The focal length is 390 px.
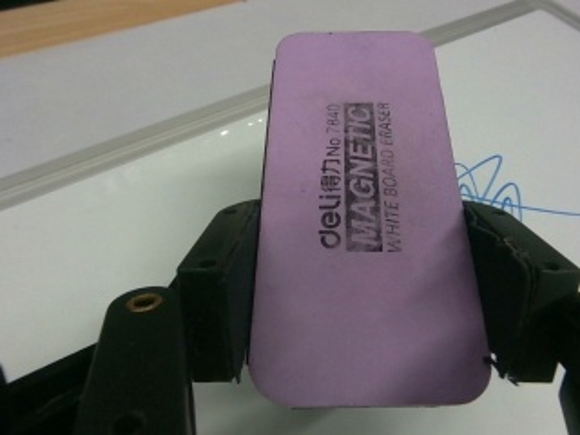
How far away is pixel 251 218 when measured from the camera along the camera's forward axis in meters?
0.088

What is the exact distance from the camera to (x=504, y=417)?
136 millimetres

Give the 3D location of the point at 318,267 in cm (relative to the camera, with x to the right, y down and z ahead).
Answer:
(0.6, 1.1, 8.5)

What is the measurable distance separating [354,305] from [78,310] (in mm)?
123

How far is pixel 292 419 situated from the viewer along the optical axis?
137mm

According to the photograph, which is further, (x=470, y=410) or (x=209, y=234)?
(x=470, y=410)

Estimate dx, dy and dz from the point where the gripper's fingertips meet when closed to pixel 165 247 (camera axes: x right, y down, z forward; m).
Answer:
(-0.072, 0.005, 0.062)

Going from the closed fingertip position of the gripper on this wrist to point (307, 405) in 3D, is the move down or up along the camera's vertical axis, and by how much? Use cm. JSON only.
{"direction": "down", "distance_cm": 3.0}

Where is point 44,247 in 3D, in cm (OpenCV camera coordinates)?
(-10.2, 1.3, 17.3)

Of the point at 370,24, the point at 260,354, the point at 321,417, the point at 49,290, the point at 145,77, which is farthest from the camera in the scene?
the point at 370,24

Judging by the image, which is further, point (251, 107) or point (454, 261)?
point (251, 107)

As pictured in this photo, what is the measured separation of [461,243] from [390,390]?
0.035 meters

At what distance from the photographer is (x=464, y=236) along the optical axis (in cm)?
8.5

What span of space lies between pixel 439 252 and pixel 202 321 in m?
0.051

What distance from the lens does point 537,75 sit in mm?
252

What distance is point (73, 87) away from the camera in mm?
241

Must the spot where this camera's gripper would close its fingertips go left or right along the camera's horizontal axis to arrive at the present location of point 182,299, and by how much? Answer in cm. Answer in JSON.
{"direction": "left", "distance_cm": 3.8}

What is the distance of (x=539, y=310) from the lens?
0.214 ft

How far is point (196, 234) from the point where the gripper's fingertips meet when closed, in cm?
8.8

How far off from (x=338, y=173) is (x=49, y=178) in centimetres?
15.9

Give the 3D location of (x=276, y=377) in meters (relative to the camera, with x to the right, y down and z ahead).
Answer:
(-0.003, 0.032, 0.080)

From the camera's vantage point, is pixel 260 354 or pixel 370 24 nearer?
pixel 260 354

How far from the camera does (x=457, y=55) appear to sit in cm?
26.0

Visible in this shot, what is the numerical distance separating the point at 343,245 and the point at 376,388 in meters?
0.030

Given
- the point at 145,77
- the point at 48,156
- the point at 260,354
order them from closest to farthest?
1. the point at 260,354
2. the point at 48,156
3. the point at 145,77

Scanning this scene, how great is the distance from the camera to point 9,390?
6.2 cm

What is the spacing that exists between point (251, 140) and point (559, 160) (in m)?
0.172
